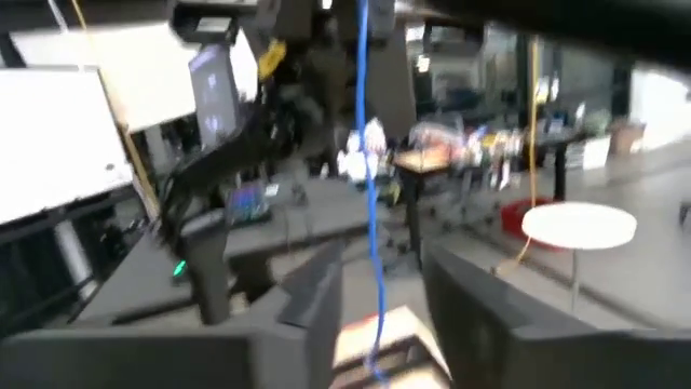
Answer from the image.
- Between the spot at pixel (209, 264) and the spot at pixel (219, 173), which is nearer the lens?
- The spot at pixel (219, 173)
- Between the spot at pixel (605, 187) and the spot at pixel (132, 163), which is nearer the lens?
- The spot at pixel (132, 163)
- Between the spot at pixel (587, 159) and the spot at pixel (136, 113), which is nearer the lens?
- The spot at pixel (136, 113)
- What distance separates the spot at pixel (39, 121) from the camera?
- Around 2.14 metres
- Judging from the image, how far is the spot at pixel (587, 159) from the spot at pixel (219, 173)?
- Around 4.59 metres
